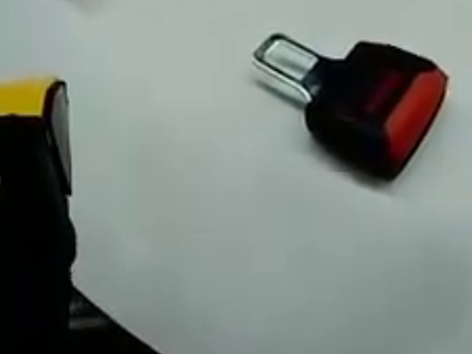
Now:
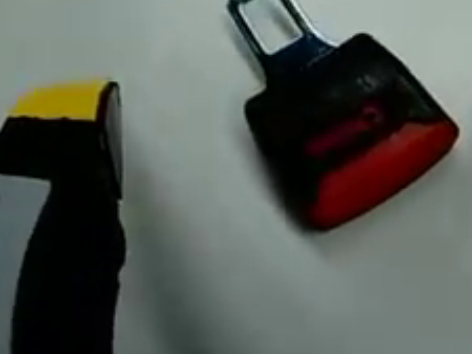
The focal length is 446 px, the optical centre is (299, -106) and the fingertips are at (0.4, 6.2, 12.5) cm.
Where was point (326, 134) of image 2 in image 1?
[373, 96]
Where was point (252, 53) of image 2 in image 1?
[289, 82]
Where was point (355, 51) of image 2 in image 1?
[363, 50]
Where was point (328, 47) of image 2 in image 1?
[338, 59]
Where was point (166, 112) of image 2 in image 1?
[237, 152]
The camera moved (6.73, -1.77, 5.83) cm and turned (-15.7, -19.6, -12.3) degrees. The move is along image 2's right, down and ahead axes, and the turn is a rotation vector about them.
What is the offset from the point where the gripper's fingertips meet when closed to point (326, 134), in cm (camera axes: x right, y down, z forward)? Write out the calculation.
In image 1: (373, 96)
Lens distortion: significant, but it mostly cancels in the depth
Without the rotation = (373, 96) rotated by (15.7, 19.6, 12.3) degrees = (496, 2)
Parallax in x = 496 - 326 = 170 px
Pixels from centre = 496 - 299 = 197 px
Depth = (focal length · move right - pixels from centre · move ahead) / parallax = (446 · 6.73 - 197 · 5.83) / 170 = (3001.58 - 1148.51) / 170 = 1853.07 / 170 = 10.9 cm
Right of the camera ≈ 0.7 cm
Down from the camera ≈ 6.6 cm
Offset = (right, down, depth) - fingertips = (0.7, 6.6, 10.9) - (0.4, 6.2, 12.5) = (0.3, 0.4, -1.6) cm
Between the fingers? yes
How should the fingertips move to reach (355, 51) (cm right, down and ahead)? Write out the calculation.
In image 1: (363, 50)
Lens distortion: small
Without the rotation = (363, 50) rotated by (15.7, 19.6, 12.3) degrees = (499, -42)
Parallax in x = 499 - 355 = 144 px
Pixels from centre = 499 - 299 = 200 px
Depth = (focal length · move right - pixels from centre · move ahead) / parallax = (446 · 6.73 - 200 · 5.83) / 144 = (3001.58 - 1166) / 144 = 1835.58 / 144 = 12.7 cm
Right of the camera ≈ 1.7 cm
Down from the camera ≈ 4.7 cm
Offset = (right, down, depth) - fingertips = (1.7, 4.7, 12.7) - (0.4, 6.2, 12.5) = (1.3, -1.5, 0.2) cm
Between the fingers? maybe
